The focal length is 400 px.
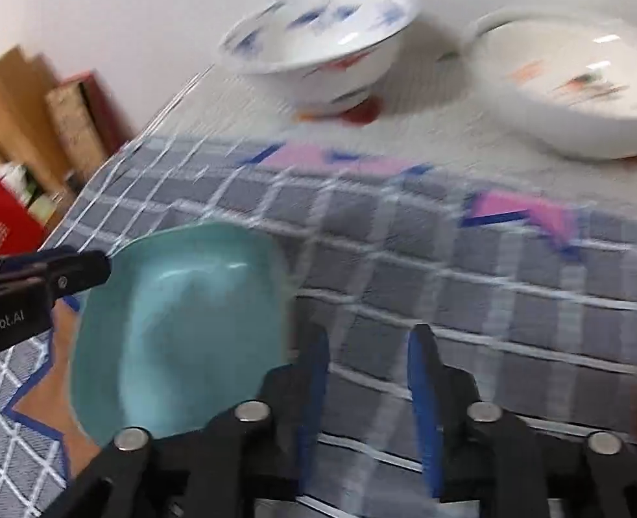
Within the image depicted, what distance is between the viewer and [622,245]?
20.0 centimetres

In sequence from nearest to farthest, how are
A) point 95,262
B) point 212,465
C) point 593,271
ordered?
point 212,465
point 95,262
point 593,271

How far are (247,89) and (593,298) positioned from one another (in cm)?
38.9

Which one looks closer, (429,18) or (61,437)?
(61,437)

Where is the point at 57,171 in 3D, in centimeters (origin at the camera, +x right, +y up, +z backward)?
(-57.1, 17.4, -71.7)

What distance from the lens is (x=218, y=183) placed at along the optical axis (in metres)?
0.30

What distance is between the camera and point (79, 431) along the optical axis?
8.71 inches

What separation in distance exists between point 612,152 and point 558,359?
0.500 feet

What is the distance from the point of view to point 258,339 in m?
0.22

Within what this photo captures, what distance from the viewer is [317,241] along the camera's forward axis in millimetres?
259

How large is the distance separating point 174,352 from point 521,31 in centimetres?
39.0

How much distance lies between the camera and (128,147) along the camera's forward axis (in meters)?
0.39

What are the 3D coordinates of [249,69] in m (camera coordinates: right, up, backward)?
(-0.057, 0.145, -0.283)

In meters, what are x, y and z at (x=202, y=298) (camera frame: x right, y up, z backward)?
(-0.074, -0.026, -0.247)

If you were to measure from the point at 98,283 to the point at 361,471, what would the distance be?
0.504 ft

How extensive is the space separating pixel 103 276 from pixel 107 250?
0.459ft

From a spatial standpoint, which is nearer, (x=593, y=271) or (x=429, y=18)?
(x=593, y=271)

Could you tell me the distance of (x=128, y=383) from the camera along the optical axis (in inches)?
9.03

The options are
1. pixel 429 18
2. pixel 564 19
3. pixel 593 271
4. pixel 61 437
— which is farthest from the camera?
pixel 429 18

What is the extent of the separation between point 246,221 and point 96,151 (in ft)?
1.90

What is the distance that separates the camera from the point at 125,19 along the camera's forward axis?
48.2 cm

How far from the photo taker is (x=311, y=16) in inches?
14.70

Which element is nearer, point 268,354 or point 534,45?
point 268,354
